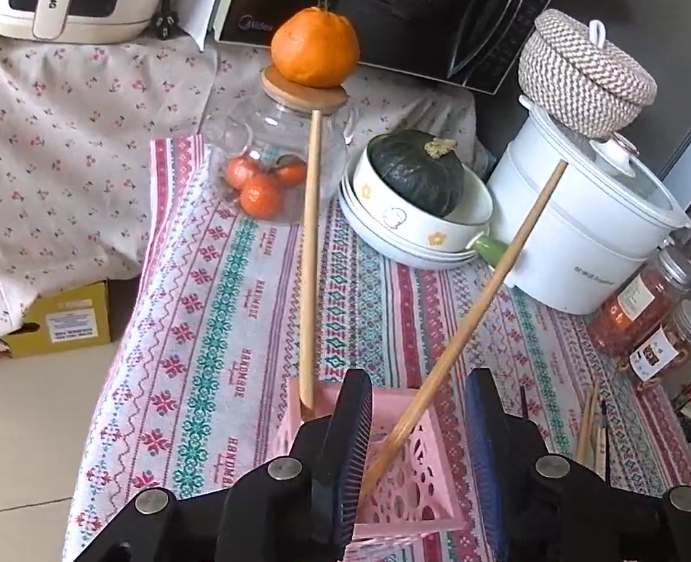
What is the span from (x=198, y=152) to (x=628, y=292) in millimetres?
549

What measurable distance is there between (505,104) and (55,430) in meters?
0.883

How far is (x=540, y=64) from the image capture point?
0.432 metres

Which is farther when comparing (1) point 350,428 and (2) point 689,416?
(2) point 689,416

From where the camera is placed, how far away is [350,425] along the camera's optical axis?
9.5 cm

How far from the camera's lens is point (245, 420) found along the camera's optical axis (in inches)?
11.32

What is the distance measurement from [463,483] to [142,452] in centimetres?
23.0

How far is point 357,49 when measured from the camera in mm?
373

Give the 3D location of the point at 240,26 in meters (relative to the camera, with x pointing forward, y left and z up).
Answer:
(0.405, 0.120, 0.262)

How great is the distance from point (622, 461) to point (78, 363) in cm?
71.3

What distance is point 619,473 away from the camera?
1.162ft

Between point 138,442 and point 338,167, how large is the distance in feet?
1.119

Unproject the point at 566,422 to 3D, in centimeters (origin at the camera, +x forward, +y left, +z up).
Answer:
(38.5, -21.2, -14.3)

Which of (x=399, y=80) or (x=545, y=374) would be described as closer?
(x=545, y=374)

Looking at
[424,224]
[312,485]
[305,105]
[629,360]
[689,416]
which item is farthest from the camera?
[689,416]

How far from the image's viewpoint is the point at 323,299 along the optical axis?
39.4cm

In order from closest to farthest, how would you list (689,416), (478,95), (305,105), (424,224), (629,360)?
1. (305,105)
2. (424,224)
3. (629,360)
4. (689,416)
5. (478,95)

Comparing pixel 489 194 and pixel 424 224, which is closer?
pixel 424 224

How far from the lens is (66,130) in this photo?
426 mm

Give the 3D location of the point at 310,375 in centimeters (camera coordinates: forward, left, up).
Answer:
(20.3, 1.7, -4.3)

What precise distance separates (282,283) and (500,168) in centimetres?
30.3

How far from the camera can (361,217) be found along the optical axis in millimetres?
442

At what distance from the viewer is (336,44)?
35.0 cm
